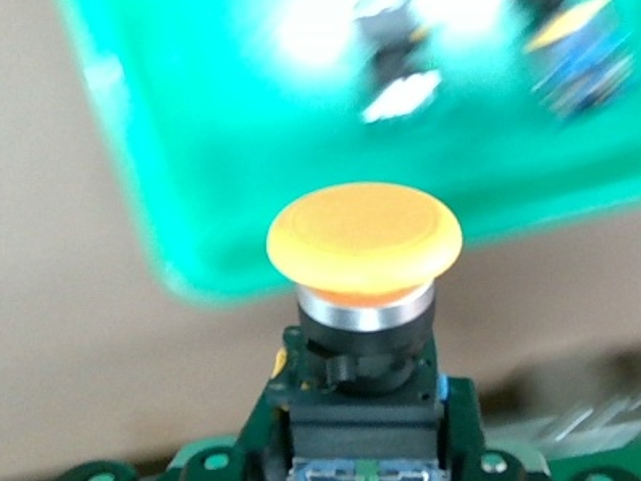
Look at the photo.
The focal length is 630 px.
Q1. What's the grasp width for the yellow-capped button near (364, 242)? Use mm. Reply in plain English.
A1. Approximately 41 mm.

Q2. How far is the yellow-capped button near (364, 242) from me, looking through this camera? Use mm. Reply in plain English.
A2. Estimated at 128 mm.

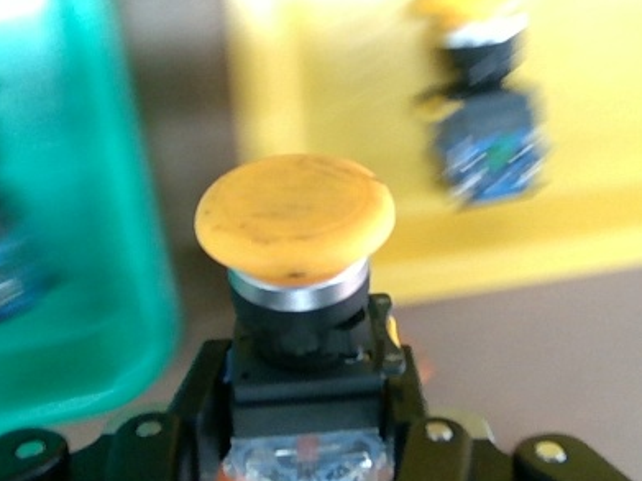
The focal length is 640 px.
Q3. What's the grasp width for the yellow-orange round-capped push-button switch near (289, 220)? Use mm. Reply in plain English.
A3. Approximately 38 mm.

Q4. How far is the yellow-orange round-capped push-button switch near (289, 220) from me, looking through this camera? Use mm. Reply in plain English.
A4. Estimated at 121 mm.

